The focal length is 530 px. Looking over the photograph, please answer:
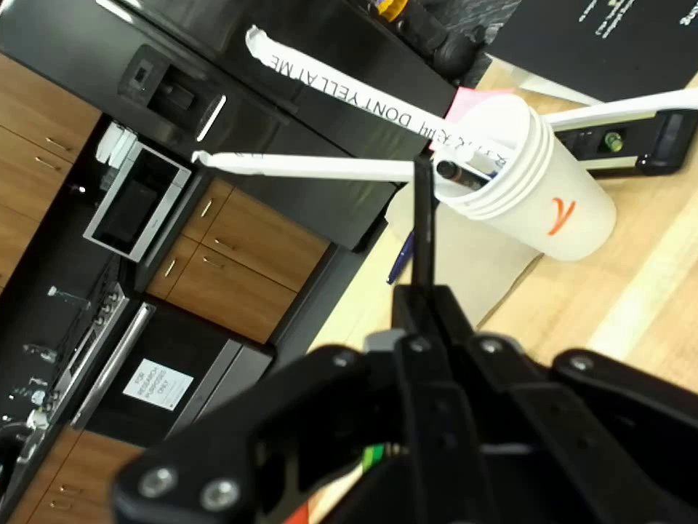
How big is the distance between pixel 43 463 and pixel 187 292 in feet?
3.99

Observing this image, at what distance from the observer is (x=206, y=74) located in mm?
2164

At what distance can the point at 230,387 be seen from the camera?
290.3 cm

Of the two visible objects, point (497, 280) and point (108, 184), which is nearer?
point (497, 280)

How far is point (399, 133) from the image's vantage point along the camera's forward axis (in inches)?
98.74

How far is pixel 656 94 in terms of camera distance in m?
0.40

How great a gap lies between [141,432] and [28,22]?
2028 millimetres

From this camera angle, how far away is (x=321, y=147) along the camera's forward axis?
2.43 m

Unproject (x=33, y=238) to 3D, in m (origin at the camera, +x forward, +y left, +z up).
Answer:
(2.707, 1.632, 0.122)

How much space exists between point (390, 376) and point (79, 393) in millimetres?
2939

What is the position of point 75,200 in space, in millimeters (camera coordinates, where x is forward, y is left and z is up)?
(2706, 1409, 317)

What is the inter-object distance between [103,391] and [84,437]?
1.198 feet

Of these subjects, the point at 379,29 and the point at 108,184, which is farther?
the point at 108,184

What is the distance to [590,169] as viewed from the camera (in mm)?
404

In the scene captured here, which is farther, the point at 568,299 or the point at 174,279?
the point at 174,279

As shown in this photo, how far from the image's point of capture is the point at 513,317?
0.42 m

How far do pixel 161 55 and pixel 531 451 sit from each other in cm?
231.0

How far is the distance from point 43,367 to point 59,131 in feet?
4.51

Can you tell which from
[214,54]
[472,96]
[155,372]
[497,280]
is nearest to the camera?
[497,280]

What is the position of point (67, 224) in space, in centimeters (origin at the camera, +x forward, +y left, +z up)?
(273.7, 146.8, 19.6)

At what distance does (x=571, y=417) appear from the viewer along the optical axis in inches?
3.73

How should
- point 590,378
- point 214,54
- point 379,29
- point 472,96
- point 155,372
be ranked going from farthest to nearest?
point 155,372 > point 379,29 > point 214,54 > point 472,96 > point 590,378

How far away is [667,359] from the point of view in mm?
311
